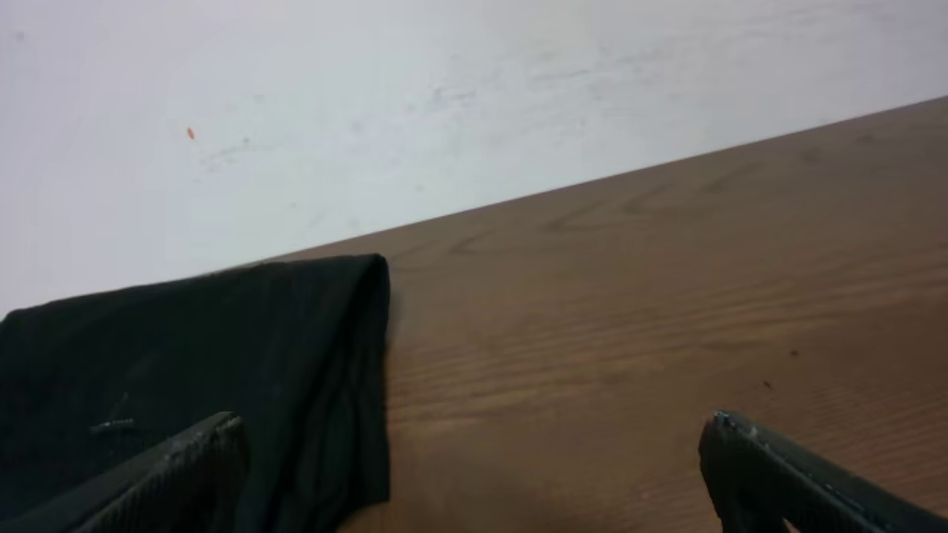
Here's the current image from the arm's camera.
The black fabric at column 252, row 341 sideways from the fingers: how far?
14.2 centimeters left.

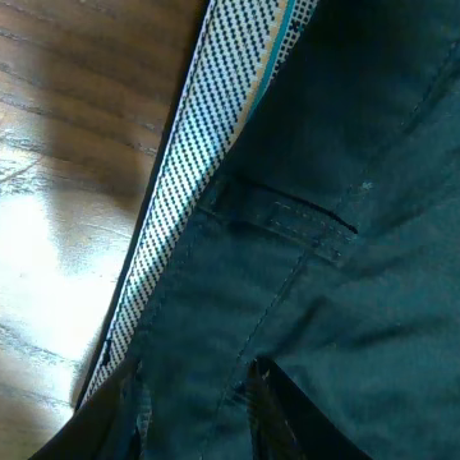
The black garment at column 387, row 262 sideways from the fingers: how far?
6.5 centimeters right.

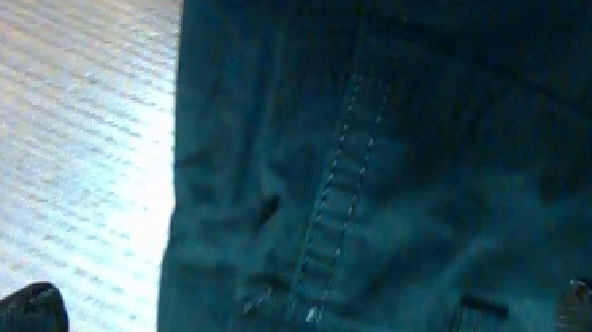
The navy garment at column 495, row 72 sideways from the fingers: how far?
4.9 centimeters right.

